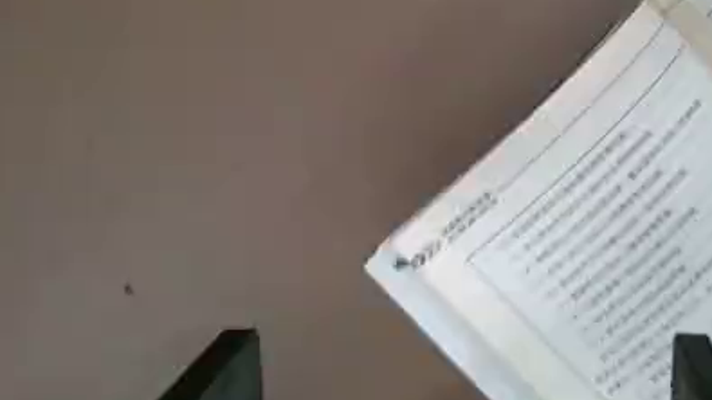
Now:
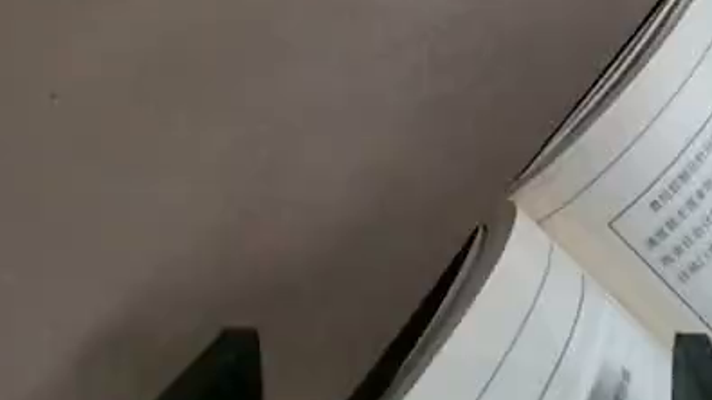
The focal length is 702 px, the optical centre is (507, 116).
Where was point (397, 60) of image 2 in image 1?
out of view
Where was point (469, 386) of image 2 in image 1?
[593, 87]
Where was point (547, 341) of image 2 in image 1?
[643, 72]
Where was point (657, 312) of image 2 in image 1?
out of view
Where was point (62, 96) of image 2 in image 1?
out of view
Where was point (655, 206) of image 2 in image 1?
out of view
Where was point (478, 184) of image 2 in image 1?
out of view
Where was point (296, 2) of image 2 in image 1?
out of view
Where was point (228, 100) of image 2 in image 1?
out of view
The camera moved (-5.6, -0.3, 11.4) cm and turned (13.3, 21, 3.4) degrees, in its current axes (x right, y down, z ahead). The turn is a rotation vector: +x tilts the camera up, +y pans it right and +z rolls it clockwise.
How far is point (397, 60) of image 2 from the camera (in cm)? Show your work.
Match in image 1: out of view, so can't triangulate
Depth by eye: about 19.0 cm
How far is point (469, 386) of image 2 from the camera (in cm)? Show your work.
Match in image 1: (593, 87)
Lens distortion: small
Corrected for the turn = (593, 87) rotated by (-13.3, -21, -3.4) degrees = (333, 257)
Shift in x = 333 - 469 = -136 px
Pixels from centre = 333 - 507 = -174 px
Depth = (focal length * move right - pixels from centre * move ahead) / shift = (702 * (-5.6) - (-174) * 11.4) / (-136) = (-3931.2 - (-1983.6)) / (-136) = -1947.6 / (-136) = 14.3 cm
